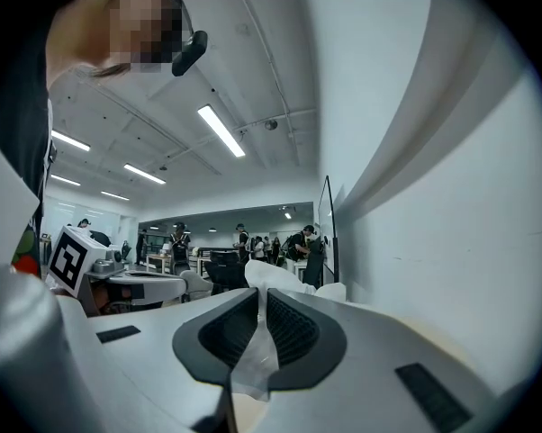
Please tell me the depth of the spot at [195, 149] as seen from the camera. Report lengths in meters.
Roughly 2.83 meters.
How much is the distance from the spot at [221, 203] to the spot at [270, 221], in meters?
Roughly 1.94 meters.
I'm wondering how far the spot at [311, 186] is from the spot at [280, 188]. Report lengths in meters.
Roughly 0.76 meters.
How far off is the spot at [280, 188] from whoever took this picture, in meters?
Roughly 3.40 meters.
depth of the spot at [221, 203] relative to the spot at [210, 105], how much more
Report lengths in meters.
Roughly 2.42 meters.
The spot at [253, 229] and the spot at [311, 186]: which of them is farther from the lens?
The spot at [253, 229].
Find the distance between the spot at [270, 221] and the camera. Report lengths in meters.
Roughly 5.03 meters.
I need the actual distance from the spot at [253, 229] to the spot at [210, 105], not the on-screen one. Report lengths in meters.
Roughly 4.11 meters.
